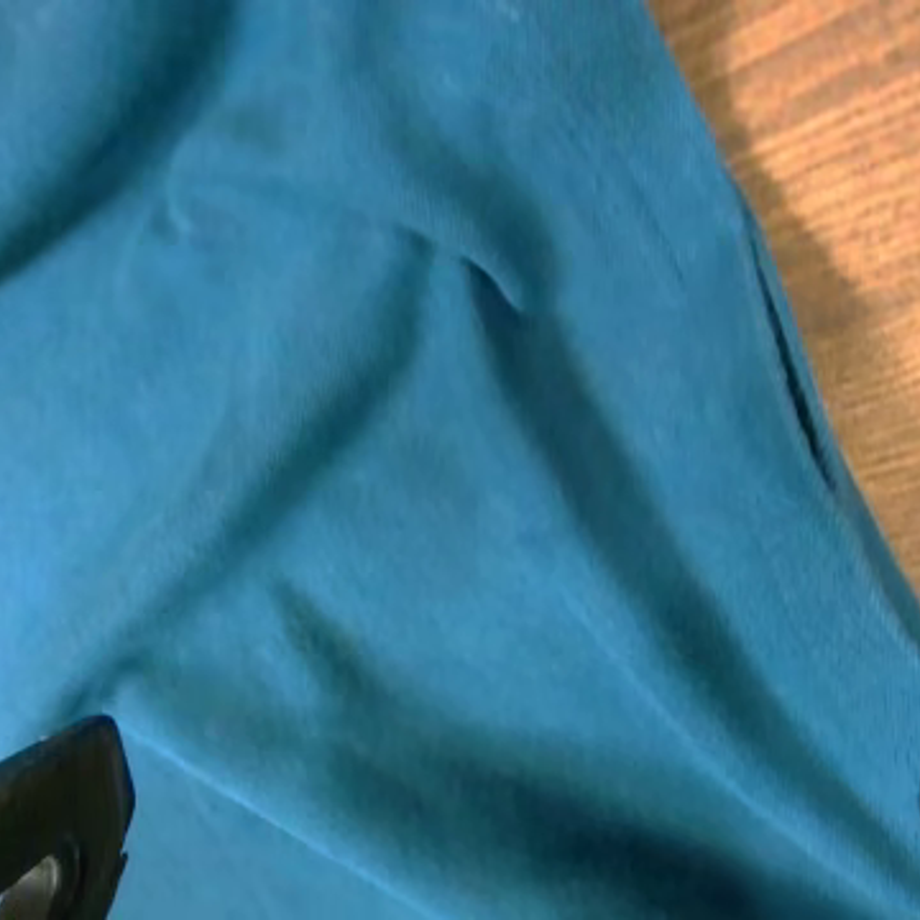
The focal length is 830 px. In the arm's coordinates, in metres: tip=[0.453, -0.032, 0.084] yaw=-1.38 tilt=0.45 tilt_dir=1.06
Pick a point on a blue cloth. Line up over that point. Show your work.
Blue cloth: pixel (282, 435)
Going straight down, the gripper lands at: (692, 561)
Error right in the image ≈ -0.109 m
Error up in the image ≈ 0.022 m
Image right, in the arm's axes = (cos(yaw), sin(yaw)) = (cos(-1.38), sin(-1.38)) = (0.190, -0.982)
Image up, in the arm's axes = (-sin(yaw), cos(yaw)) = (0.982, 0.190)
Move = error right × image right + error up × image up = -0.109 × (0.190, -0.982) + 0.022 × (0.982, 0.190) = (0.001, 0.111) m
Goal = tip + move = (0.453, -0.032) + (0.001, 0.111) = (0.454, 0.079) m
Length of the move = √(0.001² + 0.111²) = 0.111 m
Already lined up (within 0.02 m)? 0.111 ≥ 0.02, so no
